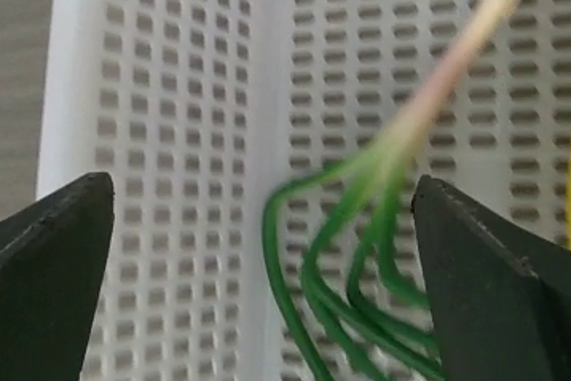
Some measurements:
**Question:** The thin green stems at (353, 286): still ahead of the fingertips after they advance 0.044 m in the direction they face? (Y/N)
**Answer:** N.

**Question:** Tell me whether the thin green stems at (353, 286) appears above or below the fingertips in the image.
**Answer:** Below.

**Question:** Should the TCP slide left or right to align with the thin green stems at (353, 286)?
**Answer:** Right.

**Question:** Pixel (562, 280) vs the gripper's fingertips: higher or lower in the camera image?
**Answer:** Lower.

